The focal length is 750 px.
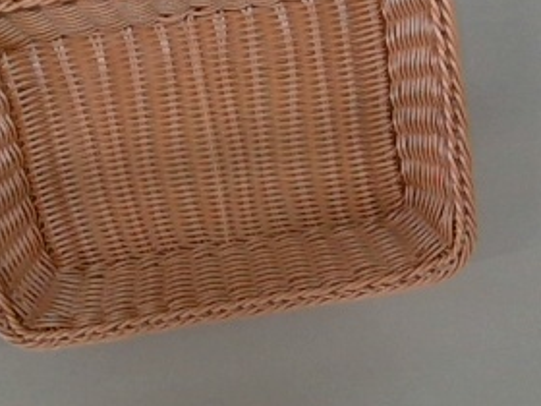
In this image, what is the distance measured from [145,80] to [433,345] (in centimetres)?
30.9

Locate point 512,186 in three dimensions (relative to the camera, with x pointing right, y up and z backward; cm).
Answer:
(18.6, 1.3, -58.2)

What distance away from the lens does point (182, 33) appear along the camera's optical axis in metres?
0.521

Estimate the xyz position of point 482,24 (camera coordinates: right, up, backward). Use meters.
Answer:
(0.155, 0.131, -0.546)

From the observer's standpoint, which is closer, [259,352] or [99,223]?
[99,223]

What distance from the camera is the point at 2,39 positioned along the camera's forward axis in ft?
1.622

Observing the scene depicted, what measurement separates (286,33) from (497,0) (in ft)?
0.514

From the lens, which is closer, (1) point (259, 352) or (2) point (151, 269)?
(2) point (151, 269)

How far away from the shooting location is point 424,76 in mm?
513

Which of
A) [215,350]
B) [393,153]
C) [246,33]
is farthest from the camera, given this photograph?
[215,350]

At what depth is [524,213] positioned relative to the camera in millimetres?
589

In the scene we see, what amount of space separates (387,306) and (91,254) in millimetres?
233

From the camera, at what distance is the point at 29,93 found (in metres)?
0.523

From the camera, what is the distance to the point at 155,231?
56.1cm

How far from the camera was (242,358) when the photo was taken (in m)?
0.603

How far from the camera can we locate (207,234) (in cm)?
56.6

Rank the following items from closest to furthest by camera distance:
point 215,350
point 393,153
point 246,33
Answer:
point 246,33
point 393,153
point 215,350

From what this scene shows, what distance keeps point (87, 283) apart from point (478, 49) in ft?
1.100

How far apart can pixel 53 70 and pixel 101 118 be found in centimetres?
4.8

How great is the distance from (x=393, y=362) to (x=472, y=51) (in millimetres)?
253

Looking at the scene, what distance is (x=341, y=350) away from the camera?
60.8 cm

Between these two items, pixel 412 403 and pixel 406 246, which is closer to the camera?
pixel 406 246

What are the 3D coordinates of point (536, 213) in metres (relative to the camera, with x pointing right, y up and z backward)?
(0.206, -0.007, -0.590)
